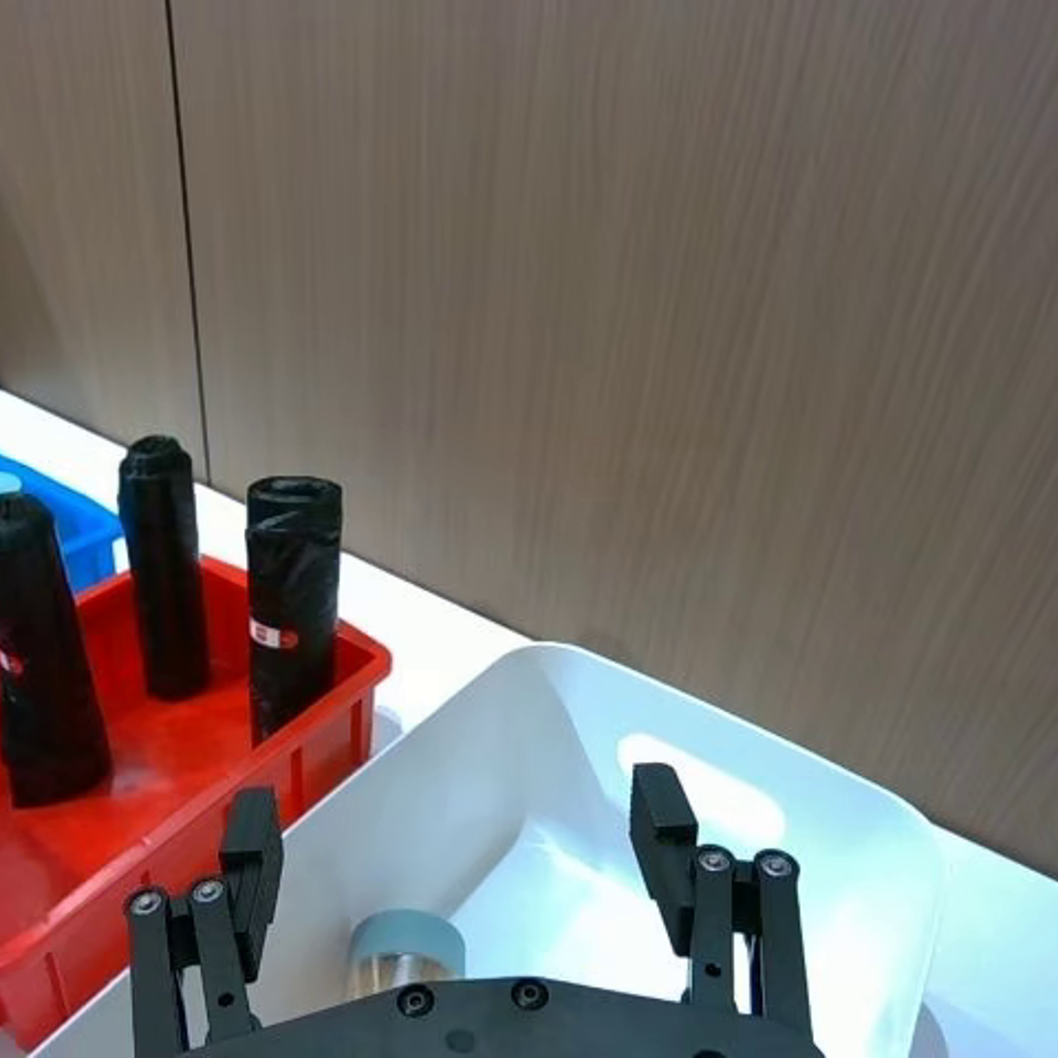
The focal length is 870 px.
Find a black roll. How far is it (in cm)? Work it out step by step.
Location: (294, 512)
Edges: (250, 609), (336, 609)
Apparent span = 336 - 250 = 86 px
Physical span ≈ 4.3 cm
Distance = focal length × physical span / apparent span = 870 × 4.3 / 86 = 43.5 cm
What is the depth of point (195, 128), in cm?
61.5
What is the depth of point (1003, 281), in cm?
36.4
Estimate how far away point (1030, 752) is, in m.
0.43
